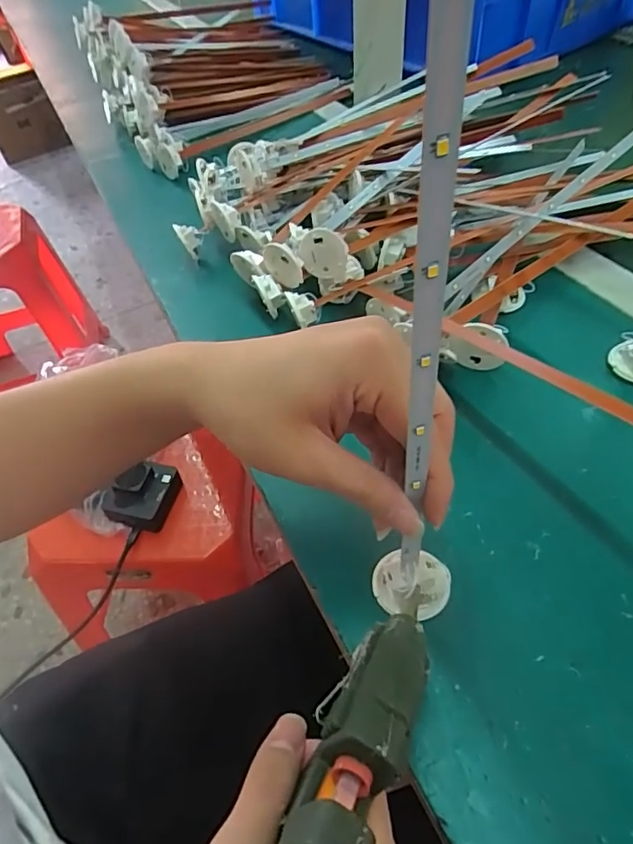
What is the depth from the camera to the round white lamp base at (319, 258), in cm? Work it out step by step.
Edge pixels: (322, 227), (322, 280)
Actual span across the line of sight ≈ 4.1 cm
Apparent span = 280 - 227 = 53 px
Focal length ≈ 540 px
Depth = focal length * actual span / apparent span = 540 * 4.1 / 53 = 41.8 cm
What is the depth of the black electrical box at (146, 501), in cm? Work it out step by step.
Edge pixels: (155, 462), (124, 526)
Actual span across the line of sight ≈ 8.7 cm
Apparent span = sqrt((155 - 124)^2 + (526 - 462)^2) = 71 px
Depth = focal length * actual span / apparent span = 540 * 8.7 / 71 = 66.2 cm
